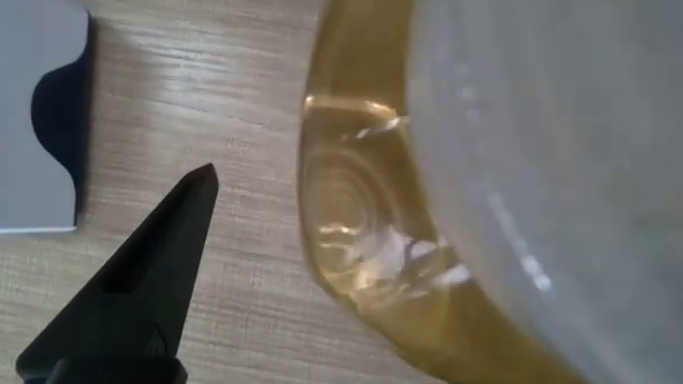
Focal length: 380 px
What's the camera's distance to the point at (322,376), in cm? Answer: approx. 18.6 cm
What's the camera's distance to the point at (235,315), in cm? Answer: approx. 18.7 cm
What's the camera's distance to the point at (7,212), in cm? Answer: approx. 13.9 cm
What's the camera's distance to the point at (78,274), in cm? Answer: approx. 18.9 cm
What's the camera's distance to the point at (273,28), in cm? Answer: approx. 18.6 cm
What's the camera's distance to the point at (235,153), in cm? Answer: approx. 18.7 cm
